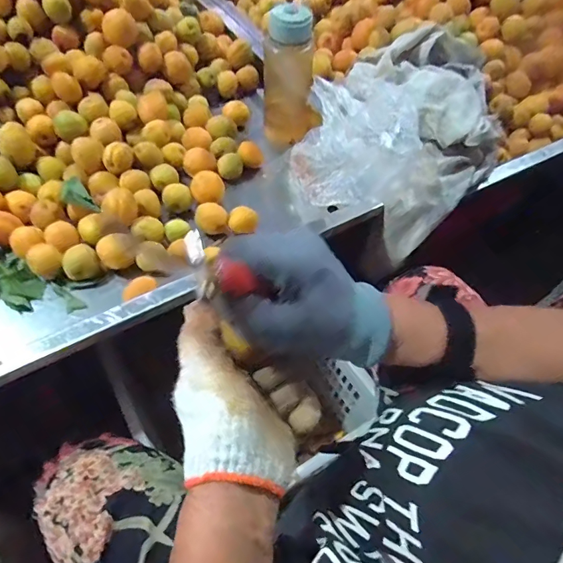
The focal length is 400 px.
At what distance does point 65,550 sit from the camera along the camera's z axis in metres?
0.383

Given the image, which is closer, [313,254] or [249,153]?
[313,254]

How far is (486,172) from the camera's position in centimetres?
66.3

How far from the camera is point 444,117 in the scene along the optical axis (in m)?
0.633

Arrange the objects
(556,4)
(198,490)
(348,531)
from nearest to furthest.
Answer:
(198,490) < (348,531) < (556,4)

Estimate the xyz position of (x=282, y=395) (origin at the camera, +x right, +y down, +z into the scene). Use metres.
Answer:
(0.001, 0.078, 0.271)

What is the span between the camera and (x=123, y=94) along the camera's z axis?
702mm

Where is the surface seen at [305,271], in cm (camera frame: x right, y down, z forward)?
(1.4, -0.5, 24.9)

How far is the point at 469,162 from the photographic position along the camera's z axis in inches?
25.52

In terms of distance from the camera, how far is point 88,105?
68.0cm

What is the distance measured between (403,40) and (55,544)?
2.724 feet

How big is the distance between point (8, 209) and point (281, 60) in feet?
1.644

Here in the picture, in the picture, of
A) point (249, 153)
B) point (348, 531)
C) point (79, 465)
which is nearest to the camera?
point (348, 531)

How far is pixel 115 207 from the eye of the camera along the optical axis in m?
0.560

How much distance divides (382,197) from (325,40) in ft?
1.578

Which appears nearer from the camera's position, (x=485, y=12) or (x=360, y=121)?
(x=360, y=121)

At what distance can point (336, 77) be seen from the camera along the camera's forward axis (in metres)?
0.813

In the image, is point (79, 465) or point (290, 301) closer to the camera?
point (290, 301)

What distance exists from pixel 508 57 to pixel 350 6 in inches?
13.50

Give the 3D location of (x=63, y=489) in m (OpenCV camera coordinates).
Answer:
(-0.230, 0.220, 0.409)

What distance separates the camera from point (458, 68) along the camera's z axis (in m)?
0.717

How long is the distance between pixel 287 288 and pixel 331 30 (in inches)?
32.90

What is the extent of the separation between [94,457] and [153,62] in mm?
664
